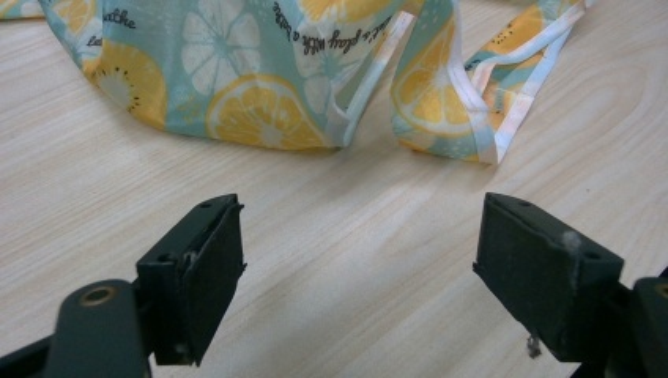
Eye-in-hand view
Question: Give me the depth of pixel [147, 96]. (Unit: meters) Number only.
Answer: 0.148

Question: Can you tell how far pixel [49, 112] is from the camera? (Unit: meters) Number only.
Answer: 0.161

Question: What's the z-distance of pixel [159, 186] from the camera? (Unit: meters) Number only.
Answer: 0.143

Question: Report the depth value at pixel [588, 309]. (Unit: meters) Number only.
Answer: 0.064

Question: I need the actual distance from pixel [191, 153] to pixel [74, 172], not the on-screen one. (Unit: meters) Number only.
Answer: 0.050

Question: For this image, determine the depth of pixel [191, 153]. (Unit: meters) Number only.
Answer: 0.151

